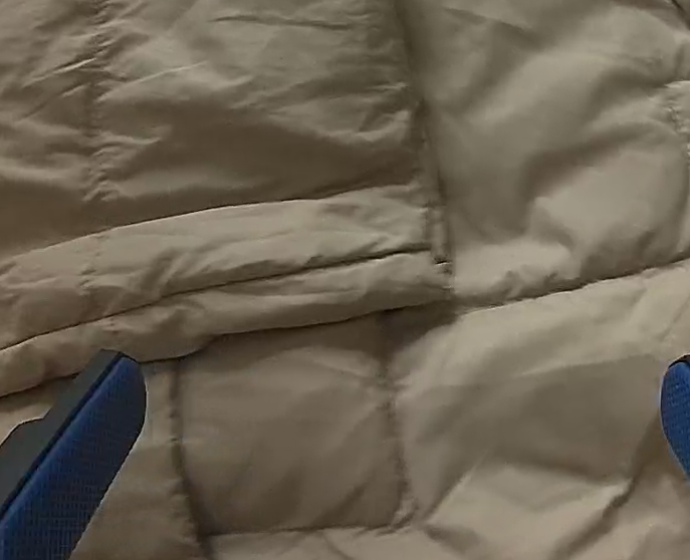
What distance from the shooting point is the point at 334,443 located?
16.0 centimetres

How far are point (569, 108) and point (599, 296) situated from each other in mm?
58

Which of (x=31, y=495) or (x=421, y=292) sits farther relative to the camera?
(x=421, y=292)

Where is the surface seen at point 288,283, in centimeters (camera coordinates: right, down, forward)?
(-1.5, 0.1, 16.4)

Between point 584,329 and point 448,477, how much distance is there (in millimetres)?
53

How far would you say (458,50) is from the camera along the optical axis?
18.3 centimetres

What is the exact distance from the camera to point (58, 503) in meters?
0.082

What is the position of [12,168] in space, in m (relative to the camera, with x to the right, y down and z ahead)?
(-0.101, -0.030, 0.167)

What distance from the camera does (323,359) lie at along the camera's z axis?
0.166 meters

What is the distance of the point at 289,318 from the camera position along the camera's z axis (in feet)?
0.537

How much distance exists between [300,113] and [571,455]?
0.119 meters

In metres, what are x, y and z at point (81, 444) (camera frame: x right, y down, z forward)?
(-0.042, 0.027, 0.091)

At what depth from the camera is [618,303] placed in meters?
0.161

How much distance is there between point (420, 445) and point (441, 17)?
0.129 metres

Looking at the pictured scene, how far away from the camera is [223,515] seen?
6.19 inches

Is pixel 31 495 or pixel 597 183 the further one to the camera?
pixel 597 183

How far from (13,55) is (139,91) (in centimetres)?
4.7

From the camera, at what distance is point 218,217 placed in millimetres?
171

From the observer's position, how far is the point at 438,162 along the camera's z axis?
0.591 feet

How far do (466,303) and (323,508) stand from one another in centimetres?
6.8

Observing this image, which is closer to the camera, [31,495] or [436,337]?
[31,495]
